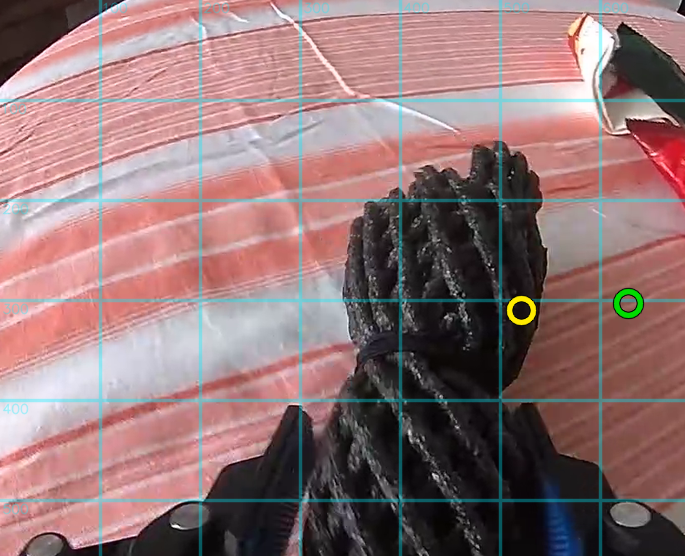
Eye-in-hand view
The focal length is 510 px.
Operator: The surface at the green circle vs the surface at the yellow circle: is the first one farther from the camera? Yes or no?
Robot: Yes.
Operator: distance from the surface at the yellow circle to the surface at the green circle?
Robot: 7.3 cm.
